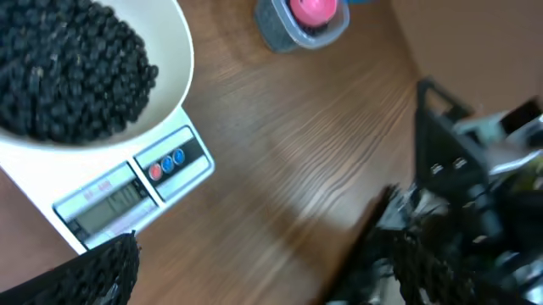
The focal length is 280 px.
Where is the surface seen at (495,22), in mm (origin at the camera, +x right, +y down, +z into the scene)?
(511, -301, 625)

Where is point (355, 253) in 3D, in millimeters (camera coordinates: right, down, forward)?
(144, 173, 473)

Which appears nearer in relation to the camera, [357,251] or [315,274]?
[315,274]

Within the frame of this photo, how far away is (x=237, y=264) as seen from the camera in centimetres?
32.9

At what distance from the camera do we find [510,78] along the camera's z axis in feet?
2.157

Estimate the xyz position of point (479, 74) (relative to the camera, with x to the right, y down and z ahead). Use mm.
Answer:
(526, -199, 691)

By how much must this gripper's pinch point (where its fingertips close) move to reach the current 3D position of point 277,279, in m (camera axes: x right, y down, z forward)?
(0.008, 0.132, 0.267)

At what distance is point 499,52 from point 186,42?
2.478ft

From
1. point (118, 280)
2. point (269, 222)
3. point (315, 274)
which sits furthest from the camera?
point (315, 274)

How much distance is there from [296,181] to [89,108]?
0.918 ft

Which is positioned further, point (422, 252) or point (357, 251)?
point (357, 251)

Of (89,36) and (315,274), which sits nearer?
(89,36)

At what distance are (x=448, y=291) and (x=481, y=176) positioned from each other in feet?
0.704

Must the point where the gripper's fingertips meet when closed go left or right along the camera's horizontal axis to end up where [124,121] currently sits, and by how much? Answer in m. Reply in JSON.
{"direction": "left", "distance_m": 0.123}

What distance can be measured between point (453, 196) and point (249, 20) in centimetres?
34.8

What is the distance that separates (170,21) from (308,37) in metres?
0.201

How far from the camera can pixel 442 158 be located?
0.838 feet

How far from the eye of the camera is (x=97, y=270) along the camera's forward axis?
7.3 centimetres

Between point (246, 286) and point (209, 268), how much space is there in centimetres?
5.6

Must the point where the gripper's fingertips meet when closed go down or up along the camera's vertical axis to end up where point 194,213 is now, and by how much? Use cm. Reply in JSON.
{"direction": "down", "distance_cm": 3.3}

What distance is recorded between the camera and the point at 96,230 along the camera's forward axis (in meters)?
0.233

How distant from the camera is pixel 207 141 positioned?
333mm

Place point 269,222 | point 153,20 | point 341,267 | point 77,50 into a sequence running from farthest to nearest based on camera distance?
point 341,267, point 269,222, point 153,20, point 77,50

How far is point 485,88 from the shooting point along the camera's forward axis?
69.7 centimetres

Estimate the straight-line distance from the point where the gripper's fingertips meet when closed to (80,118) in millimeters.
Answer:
191

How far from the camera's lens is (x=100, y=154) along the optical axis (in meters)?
0.238

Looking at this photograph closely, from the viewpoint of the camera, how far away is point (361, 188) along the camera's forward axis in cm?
51.4
